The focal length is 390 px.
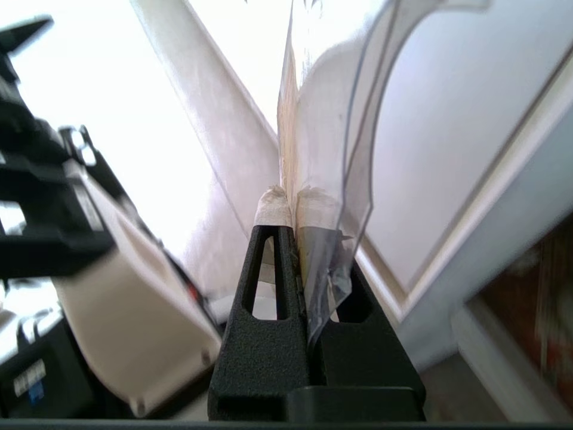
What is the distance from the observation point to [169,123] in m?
1.918

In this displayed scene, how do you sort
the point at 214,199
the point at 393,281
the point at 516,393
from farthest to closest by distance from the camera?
the point at 214,199 > the point at 393,281 > the point at 516,393

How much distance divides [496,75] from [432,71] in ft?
0.386

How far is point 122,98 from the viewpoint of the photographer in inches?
81.41

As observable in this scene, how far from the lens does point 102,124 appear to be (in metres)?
1.988

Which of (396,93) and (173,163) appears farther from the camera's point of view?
(173,163)

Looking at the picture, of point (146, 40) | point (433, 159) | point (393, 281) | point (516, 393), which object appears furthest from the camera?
point (146, 40)

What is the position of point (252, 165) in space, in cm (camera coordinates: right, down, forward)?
(-15.3, -22.0, 171.2)

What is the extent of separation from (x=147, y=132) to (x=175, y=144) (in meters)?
0.194

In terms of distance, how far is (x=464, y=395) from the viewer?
45.5 centimetres

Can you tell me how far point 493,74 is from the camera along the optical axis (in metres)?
0.494

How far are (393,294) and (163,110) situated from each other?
1471 millimetres

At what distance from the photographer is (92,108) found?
206.1 cm

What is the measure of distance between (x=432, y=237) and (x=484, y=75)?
0.385m

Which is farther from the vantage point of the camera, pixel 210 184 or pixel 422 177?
pixel 210 184

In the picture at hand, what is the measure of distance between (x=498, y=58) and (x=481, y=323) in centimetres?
31.0

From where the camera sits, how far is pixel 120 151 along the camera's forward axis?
1877mm

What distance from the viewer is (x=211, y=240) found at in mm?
1556

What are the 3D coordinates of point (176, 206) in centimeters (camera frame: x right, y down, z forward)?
(-48.2, -3.5, 166.0)

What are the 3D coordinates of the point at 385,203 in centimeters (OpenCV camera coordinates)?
(23.7, -2.7, 96.1)

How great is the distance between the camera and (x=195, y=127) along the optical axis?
6.142 feet

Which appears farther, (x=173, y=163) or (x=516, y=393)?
(x=173, y=163)

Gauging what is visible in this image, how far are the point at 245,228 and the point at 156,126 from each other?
796 millimetres
